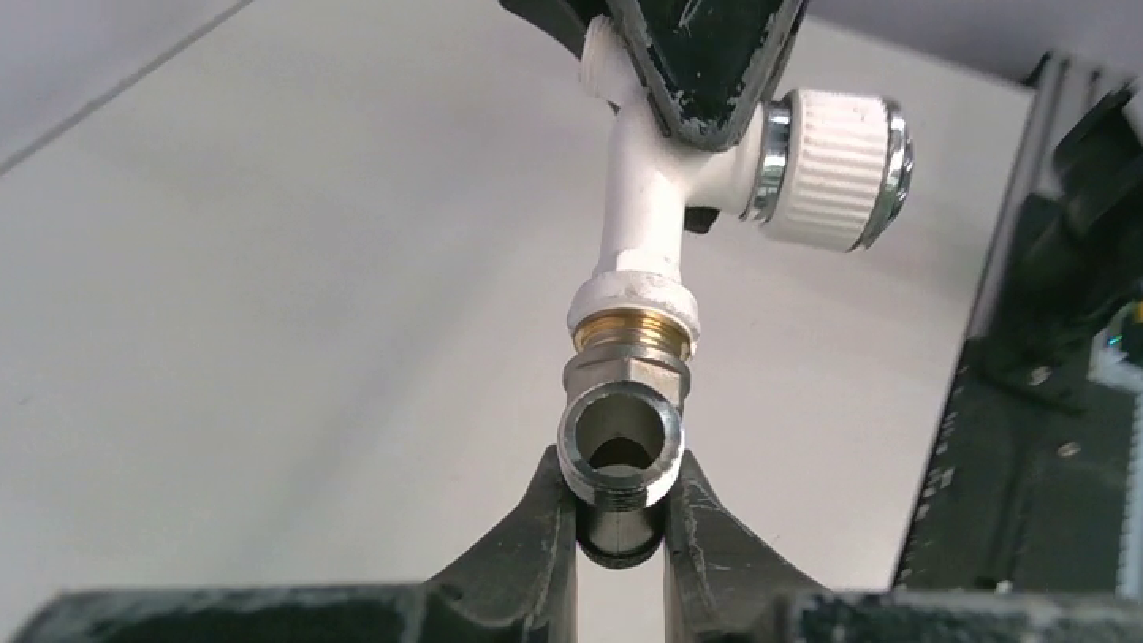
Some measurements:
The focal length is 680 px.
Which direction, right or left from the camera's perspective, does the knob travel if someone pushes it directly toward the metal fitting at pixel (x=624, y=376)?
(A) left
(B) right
(A) left
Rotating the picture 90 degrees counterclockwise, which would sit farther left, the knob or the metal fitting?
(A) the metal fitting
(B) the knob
(B) the knob
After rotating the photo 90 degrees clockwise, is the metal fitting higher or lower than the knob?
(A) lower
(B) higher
(B) higher
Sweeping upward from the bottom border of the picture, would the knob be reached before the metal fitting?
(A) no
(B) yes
(A) no
